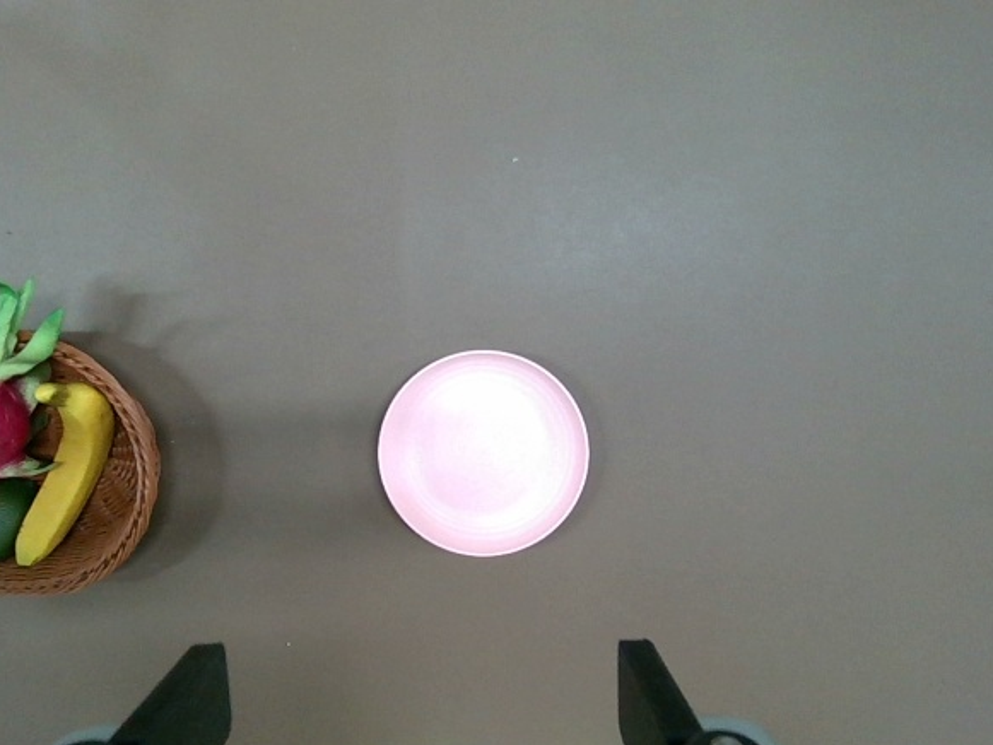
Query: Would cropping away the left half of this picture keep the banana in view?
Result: No
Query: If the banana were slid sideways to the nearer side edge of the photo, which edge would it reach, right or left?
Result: Left
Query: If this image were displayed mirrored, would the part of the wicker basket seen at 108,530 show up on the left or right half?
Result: Right
